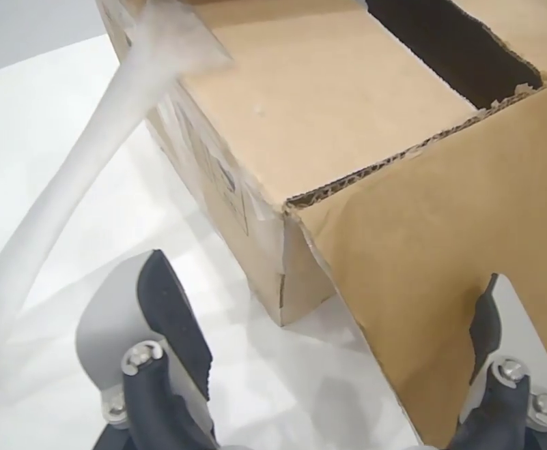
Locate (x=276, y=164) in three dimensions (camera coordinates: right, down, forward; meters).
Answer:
(0.001, -0.023, 0.130)

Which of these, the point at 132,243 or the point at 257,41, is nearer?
the point at 257,41

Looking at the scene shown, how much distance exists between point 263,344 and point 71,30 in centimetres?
173.5

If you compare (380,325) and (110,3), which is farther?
(110,3)

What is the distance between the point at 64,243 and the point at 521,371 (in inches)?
12.48

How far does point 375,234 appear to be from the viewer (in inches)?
4.64

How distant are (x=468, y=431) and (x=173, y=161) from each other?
0.304 metres

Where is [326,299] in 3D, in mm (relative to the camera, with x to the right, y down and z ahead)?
(43, 61, 260)

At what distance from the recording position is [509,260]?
12.9 cm

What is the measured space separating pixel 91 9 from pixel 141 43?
1808mm

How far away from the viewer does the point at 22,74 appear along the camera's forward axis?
385 millimetres

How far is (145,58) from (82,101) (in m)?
0.257

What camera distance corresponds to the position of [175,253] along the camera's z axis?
0.281 meters

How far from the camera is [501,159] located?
13.5cm

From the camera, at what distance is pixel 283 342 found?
9.57 inches

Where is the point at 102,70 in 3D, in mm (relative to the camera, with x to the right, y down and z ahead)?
(-181, -163, 389)

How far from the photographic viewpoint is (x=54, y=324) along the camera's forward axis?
253 mm

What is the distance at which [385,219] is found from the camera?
0.392 ft

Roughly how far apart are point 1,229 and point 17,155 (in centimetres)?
7.8

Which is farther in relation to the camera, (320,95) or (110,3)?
(110,3)

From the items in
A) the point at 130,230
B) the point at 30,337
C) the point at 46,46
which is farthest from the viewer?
the point at 46,46

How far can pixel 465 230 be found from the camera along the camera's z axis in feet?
0.414

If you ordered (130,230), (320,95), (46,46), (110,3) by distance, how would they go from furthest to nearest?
(46,46) → (130,230) → (110,3) → (320,95)
